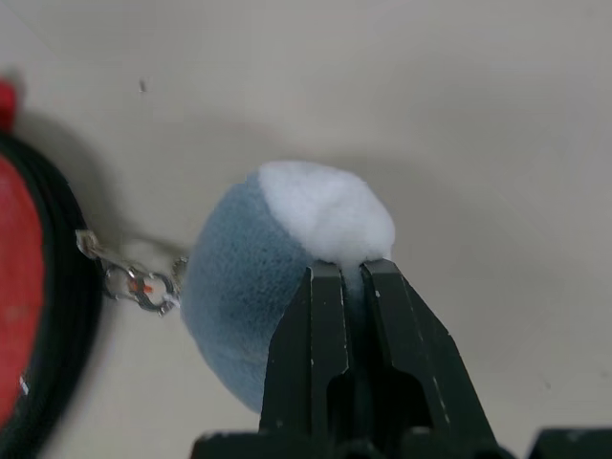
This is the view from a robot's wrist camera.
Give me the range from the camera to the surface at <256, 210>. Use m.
around 0.104m
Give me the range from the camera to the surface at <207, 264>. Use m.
around 0.108m
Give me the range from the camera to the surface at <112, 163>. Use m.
around 0.173m
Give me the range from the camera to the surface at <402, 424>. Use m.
around 0.063m
